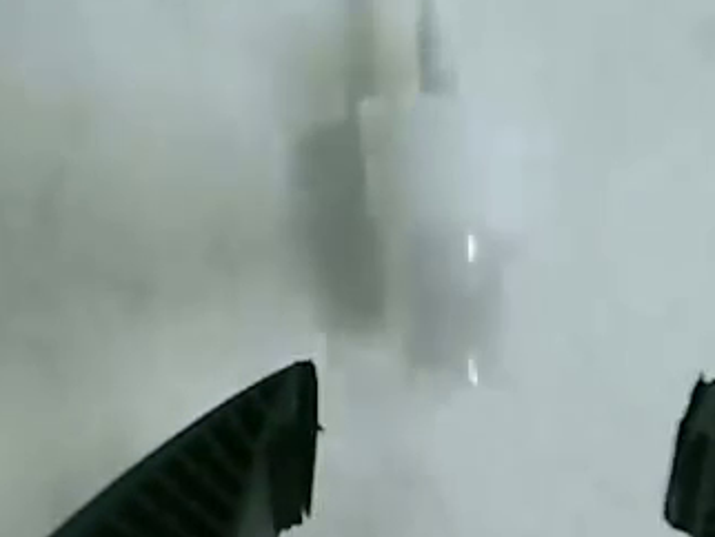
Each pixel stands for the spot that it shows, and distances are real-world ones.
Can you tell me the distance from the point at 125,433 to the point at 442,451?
0.165 ft

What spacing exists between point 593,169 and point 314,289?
0.162 feet

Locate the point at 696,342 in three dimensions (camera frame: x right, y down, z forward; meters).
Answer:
(0.058, 0.013, 0.170)

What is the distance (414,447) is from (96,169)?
0.214ft

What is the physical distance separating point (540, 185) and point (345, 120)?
3.3cm

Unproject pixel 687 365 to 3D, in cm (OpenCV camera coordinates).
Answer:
(5.7, 1.7, 17.0)

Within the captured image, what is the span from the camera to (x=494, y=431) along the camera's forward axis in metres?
0.164

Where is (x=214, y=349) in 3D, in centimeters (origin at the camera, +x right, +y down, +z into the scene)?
(-2.1, 1.2, 15.1)

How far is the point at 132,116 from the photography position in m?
0.143

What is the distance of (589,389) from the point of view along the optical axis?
0.166m

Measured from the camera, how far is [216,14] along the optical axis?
144mm

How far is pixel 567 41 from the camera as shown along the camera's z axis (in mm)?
156

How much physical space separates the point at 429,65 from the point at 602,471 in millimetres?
75

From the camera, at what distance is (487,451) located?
16.4cm

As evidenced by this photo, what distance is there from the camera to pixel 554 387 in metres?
0.165

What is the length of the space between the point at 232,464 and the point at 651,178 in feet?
0.287

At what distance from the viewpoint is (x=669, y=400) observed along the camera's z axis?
170 millimetres

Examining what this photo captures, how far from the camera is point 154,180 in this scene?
145 mm
